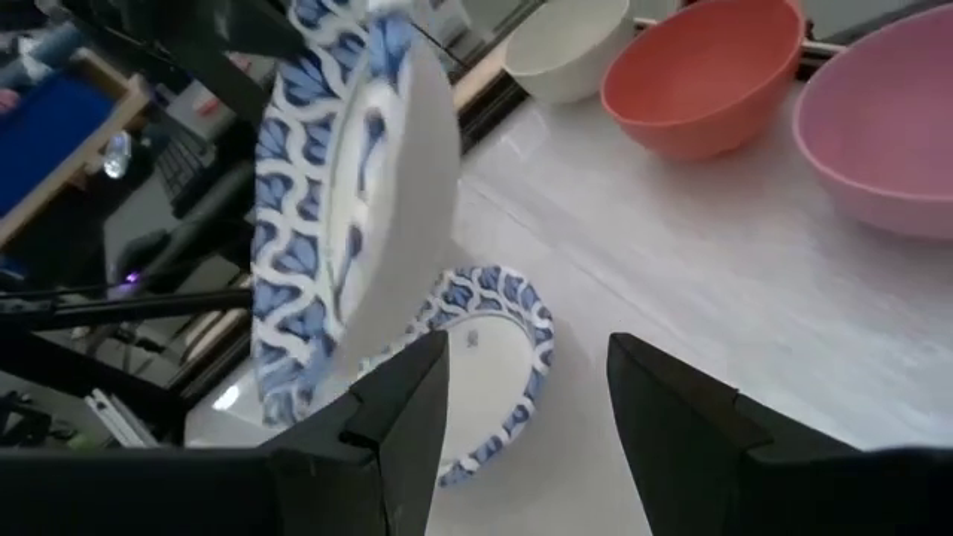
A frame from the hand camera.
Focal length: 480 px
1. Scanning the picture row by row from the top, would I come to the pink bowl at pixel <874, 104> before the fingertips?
Yes.
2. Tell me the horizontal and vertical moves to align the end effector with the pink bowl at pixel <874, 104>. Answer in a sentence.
Move 249mm to the right and 48mm up to align with the pink bowl at pixel <874, 104>.
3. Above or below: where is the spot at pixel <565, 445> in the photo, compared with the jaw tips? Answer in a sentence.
In the photo, the spot at pixel <565, 445> is below the jaw tips.
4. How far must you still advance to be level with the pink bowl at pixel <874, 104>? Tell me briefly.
Looks like 237mm.
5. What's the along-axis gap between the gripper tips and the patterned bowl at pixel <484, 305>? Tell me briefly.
286mm.
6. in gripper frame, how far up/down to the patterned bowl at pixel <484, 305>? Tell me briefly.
It's 120mm down.
